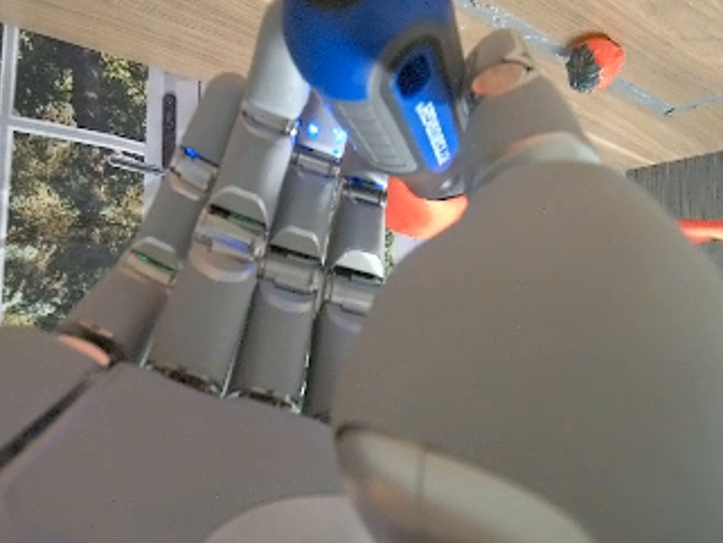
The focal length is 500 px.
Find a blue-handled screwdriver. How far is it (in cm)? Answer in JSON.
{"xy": [377, 23], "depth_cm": 8.4}
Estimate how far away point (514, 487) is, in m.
0.047
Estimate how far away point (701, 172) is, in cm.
176.2
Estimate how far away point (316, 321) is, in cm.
12.0
